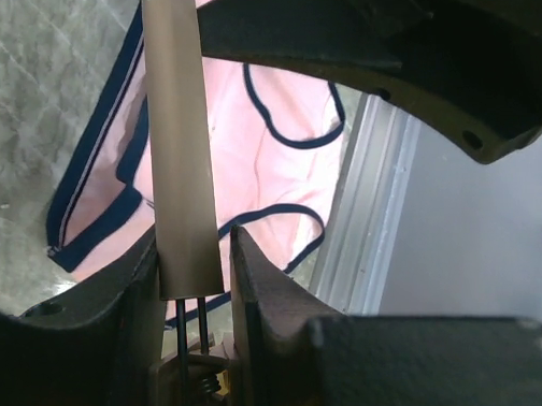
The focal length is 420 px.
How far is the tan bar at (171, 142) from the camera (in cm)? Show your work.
Physical span ≈ 1.7 cm
Endpoints: (151, 144), (208, 139)
Span in pixels = √((208 − 151)² + (144 − 139)²) = 57 px
Distance = focal length × physical span ÷ span in pixels = 420 × 1.7 ÷ 57 = 12.5 cm
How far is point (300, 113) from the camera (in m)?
0.372
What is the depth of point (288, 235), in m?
0.358
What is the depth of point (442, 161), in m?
0.494
